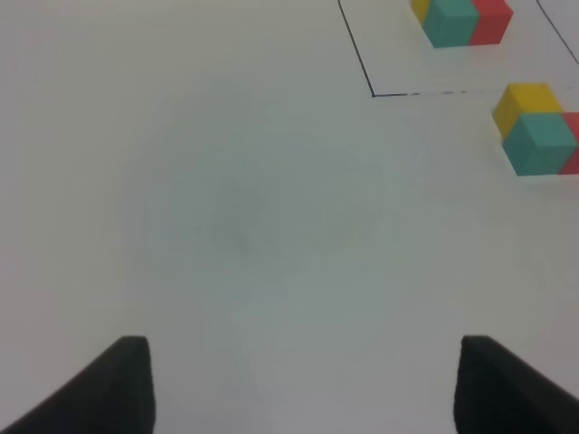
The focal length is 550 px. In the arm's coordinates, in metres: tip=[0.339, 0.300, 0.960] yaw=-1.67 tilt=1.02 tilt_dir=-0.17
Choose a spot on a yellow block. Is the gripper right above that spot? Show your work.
Yellow block: at (521, 99)
Going straight down, the gripper lands: below the image
Offset right in the image: about 0.224 m
Offset up in the image: about 0.321 m
Image right, in the arm's axes = (cos(yaw), sin(yaw)) = (cos(-1.67), sin(-1.67)) = (-0.099, -0.995)
Image up, in the arm's axes = (-sin(yaw), cos(yaw)) = (0.995, -0.099)
Move = offset right * image right + offset up * image up = 0.224 * (-0.099, -0.995) + 0.321 * (0.995, -0.099) = (0.297, -0.255) m
Target = tip + move = (0.339, 0.300) + (0.297, -0.255) = (0.636, 0.045) m
Length of the move = sqrt(0.297^2 + (-0.255)^2) = 0.391 m
Lined up (within 0.02 m)? 0.391 >= 0.02, so no
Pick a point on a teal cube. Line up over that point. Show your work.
Teal cube: at (539, 145)
Going straight down, the gripper lands: below the image
Offset right in the image: about 0.226 m
Offset up in the image: about 0.266 m
Image right, in the arm's axes = (cos(yaw), sin(yaw)) = (cos(-1.67), sin(-1.67)) = (-0.099, -0.995)
Image up, in the arm's axes = (-sin(yaw), cos(yaw)) = (0.995, -0.099)
Move = offset right * image right + offset up * image up = 0.226 * (-0.099, -0.995) + 0.266 * (0.995, -0.099) = (0.242, -0.251) m
Target = tip + move = (0.339, 0.300) + (0.242, -0.251) = (0.581, 0.049) m
Length of the move = sqrt(0.242^2 + (-0.251)^2) = 0.349 m
Lined up before the move (within 0.02 m)? 0.349 >= 0.02, so no
